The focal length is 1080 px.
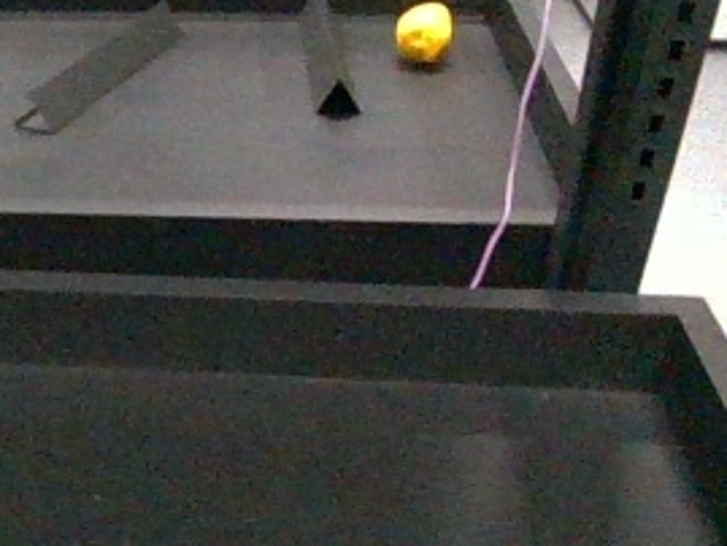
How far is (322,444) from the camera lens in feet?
2.418

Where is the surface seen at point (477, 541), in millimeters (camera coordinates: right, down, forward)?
(69, 167, 674)

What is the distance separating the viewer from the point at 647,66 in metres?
0.734

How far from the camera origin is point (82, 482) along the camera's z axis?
0.681m

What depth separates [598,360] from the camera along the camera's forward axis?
31.92 inches

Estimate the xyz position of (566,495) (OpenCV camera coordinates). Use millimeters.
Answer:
(129, 145, 718)

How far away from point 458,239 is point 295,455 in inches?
9.01

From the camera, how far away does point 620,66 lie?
29.42 inches

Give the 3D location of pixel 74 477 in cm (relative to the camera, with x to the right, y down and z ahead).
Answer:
(-19.0, 13.4, 68.6)

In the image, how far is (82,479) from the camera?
26.93 inches

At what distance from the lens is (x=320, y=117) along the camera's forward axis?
1195mm

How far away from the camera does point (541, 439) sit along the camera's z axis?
0.764 metres

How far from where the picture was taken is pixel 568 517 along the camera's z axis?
0.701 meters
